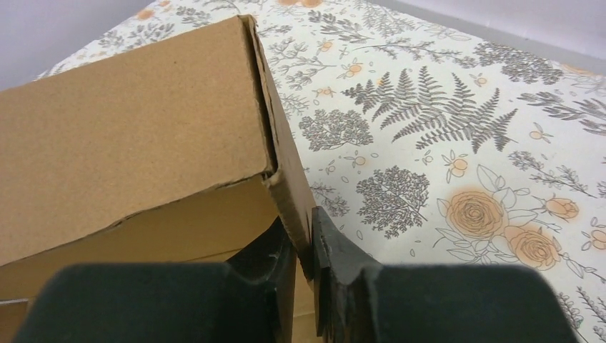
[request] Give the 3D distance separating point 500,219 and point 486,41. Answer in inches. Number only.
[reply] 8.0
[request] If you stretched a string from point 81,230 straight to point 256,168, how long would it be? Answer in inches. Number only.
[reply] 1.9
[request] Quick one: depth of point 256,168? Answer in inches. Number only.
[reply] 3.1
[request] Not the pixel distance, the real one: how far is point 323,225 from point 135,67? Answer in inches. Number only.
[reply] 3.2
